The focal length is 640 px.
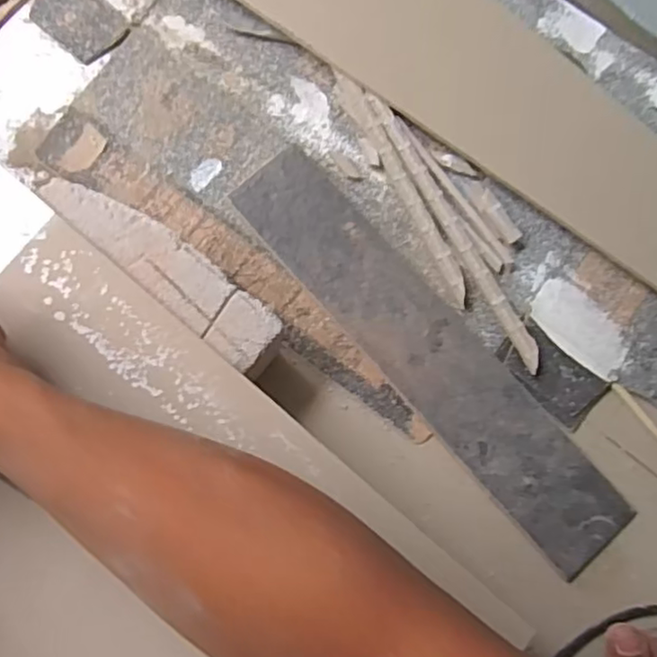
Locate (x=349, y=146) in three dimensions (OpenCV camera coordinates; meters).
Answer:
(0.017, -0.152, 0.532)

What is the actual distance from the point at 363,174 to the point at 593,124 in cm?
20.3

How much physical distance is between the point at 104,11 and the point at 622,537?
603mm

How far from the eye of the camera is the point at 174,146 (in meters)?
0.533

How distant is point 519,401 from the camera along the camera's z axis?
50.3cm

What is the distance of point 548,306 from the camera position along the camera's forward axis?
1.694ft

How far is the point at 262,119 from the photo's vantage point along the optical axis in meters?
0.538

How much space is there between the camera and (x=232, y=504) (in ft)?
0.863

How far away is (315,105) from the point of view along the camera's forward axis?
0.537 metres

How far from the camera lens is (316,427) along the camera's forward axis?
0.503 meters

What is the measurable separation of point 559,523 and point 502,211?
24.7 centimetres

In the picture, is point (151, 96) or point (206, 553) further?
point (151, 96)

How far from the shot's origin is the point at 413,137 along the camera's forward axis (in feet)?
1.731

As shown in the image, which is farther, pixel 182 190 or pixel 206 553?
pixel 182 190

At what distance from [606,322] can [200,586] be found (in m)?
0.396

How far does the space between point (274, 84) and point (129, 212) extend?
182 millimetres

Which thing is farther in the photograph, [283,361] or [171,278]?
[283,361]

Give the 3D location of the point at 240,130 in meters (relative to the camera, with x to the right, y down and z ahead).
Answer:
(-0.074, -0.166, 0.537)

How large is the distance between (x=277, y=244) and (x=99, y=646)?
12.38 inches

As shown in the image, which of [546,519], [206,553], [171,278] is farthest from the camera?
[546,519]

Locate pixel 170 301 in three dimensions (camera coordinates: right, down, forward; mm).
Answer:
(-108, -18, 437)

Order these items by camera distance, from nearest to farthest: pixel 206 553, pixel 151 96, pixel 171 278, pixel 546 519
pixel 206 553, pixel 171 278, pixel 546 519, pixel 151 96

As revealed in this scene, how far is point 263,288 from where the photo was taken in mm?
514
